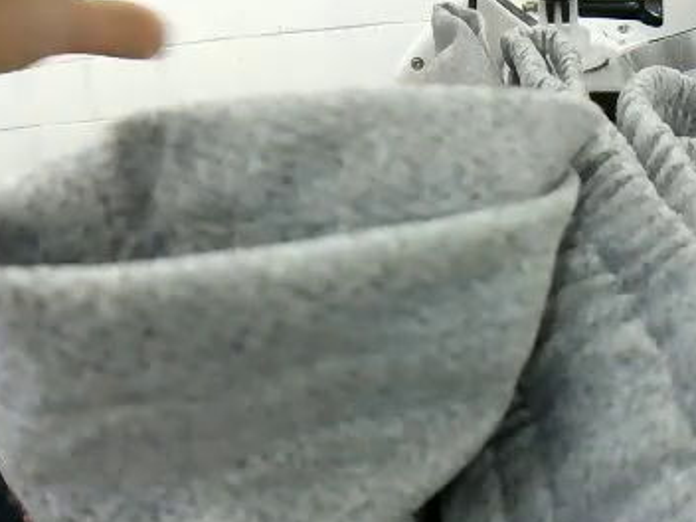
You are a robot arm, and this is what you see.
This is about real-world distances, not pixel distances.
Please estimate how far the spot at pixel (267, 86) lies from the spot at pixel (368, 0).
Approx. 0.27 metres

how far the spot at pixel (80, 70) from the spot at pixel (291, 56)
Approx. 0.53 metres

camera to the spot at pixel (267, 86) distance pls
Approx. 1.42 metres

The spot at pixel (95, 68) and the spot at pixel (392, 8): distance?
Approx. 0.69 metres

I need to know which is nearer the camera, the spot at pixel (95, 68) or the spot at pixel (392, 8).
The spot at pixel (392, 8)

